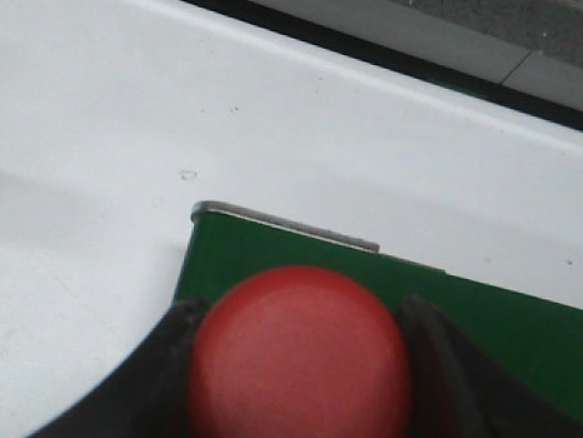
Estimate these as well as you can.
Looking at this photo, what's the depth of the point at (x=349, y=188), in cm? Return JSON.
Answer: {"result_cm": 35.8}
which is nearer, the point at (x=185, y=78) or the point at (x=429, y=419)
Return JSON.
Answer: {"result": "point at (x=429, y=419)"}
Check whether the distance from the camera to the point at (x=39, y=314) is below 60 centimeters. Return JSON.
Answer: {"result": true}
what depth is the point at (x=344, y=223) at
(in cm) Return JSON.
Answer: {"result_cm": 34.8}
Is the point at (x=64, y=381) less than 60 centimeters from the camera? Return JSON.
Answer: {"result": true}
distance camera the point at (x=453, y=20)
(in cm) Return JSON.
Answer: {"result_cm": 35.3}
